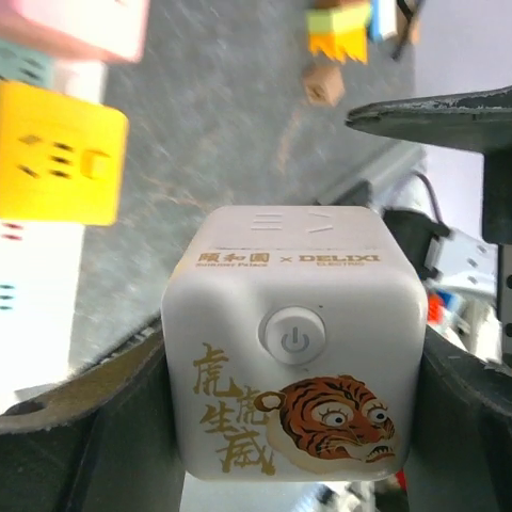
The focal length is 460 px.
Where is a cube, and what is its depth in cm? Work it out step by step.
Location: (34, 154)
Endpoints: (25, 220), (42, 90)
Size in pixels = √((42 - 25)² + (220 - 90)²) = 131 px
True size ≈ 5.7 cm
Distance from the camera = focal length · true size / size in pixels = 460 · 5.7 / 131 = 20.0 cm
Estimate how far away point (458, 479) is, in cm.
8.5
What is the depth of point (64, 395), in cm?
8.0
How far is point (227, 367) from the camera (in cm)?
9.7
